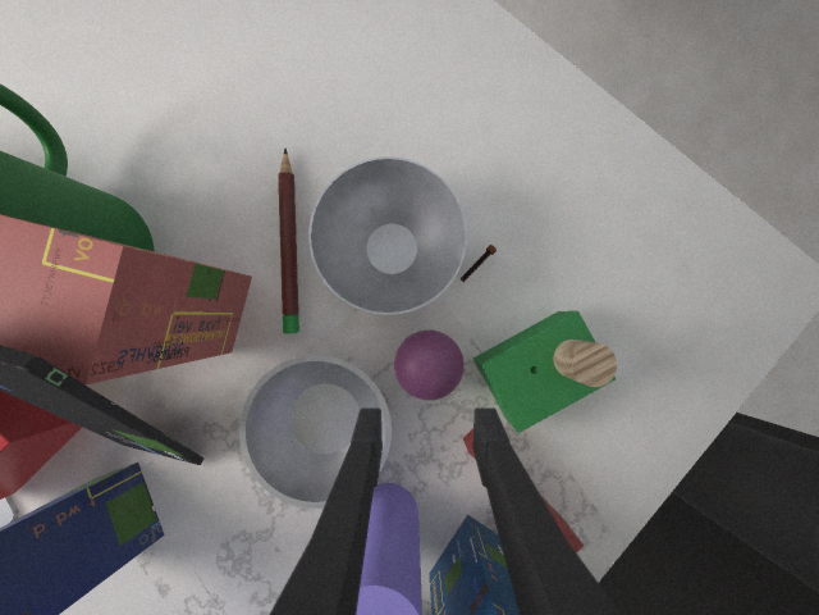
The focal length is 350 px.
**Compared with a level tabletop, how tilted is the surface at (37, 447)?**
90°.

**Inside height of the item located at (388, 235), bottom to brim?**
1.6 inches.

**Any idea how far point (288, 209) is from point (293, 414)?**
5.4 inches.

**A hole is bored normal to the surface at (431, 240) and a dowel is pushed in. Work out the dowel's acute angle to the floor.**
42°.

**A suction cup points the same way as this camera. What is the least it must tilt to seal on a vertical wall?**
89°.

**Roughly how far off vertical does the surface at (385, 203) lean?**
41°.

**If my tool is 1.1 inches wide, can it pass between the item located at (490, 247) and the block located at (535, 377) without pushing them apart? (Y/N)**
Y.

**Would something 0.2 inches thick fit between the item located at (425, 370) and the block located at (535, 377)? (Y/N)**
Y.

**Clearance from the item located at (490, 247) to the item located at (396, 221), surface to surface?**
0.9 inches.

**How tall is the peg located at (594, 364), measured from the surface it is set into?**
1.0 inches.

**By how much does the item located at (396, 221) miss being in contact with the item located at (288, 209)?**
1.2 inches.

